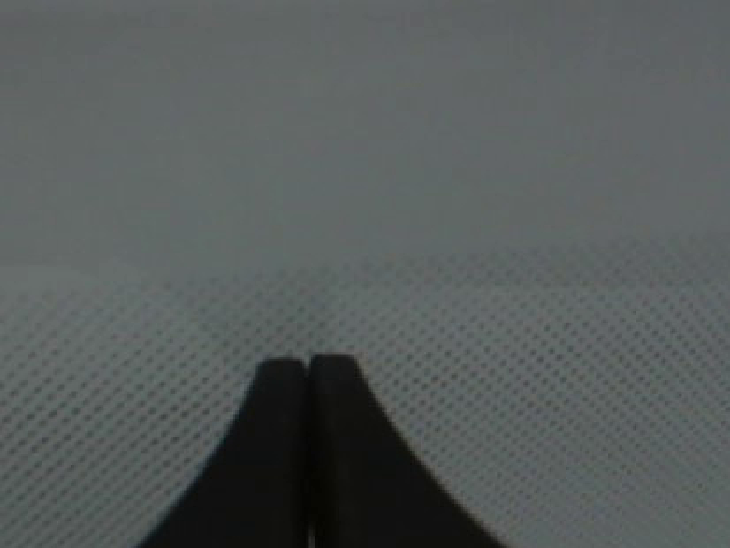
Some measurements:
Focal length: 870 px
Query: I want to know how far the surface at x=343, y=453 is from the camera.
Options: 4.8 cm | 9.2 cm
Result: 9.2 cm
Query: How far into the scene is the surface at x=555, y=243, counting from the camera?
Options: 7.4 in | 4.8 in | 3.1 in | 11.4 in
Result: 7.4 in
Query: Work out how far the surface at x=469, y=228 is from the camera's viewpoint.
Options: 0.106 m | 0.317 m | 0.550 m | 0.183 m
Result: 0.183 m
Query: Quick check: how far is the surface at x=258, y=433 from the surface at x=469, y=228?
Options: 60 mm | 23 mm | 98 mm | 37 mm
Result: 98 mm
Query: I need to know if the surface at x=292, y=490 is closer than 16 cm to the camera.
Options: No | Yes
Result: Yes
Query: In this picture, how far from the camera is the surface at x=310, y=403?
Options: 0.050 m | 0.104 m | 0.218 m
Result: 0.104 m
